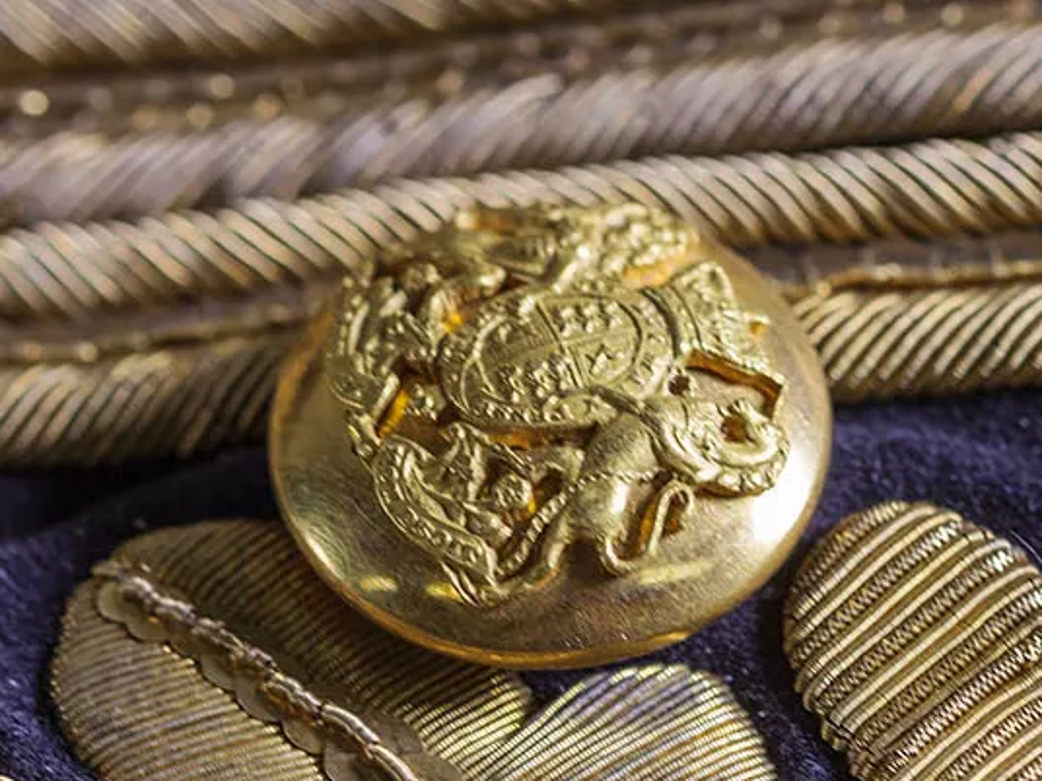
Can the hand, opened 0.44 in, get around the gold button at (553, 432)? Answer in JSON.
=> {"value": false}
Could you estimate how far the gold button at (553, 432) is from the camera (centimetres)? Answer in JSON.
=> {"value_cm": 14}
